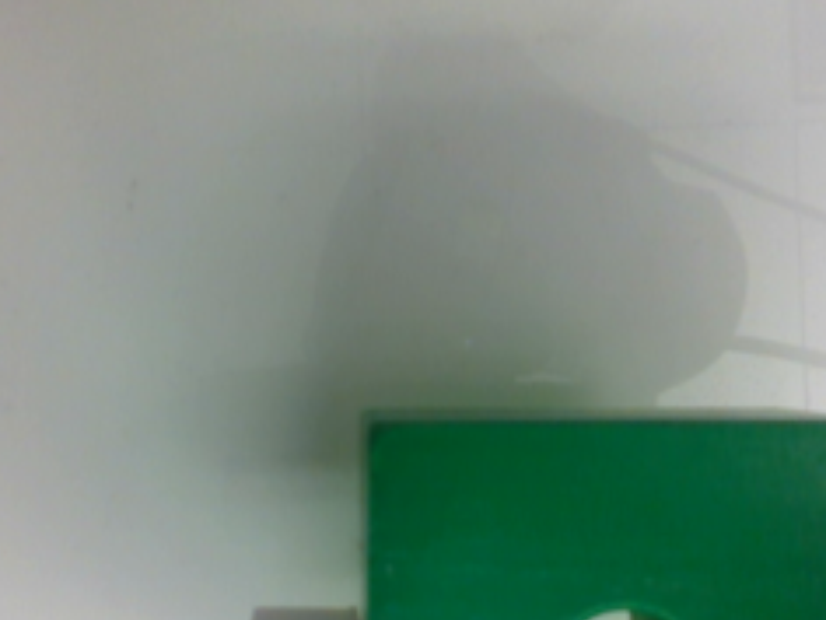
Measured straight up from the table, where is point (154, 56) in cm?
It's 0.0 cm up.

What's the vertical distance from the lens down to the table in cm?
It's 17.9 cm up.

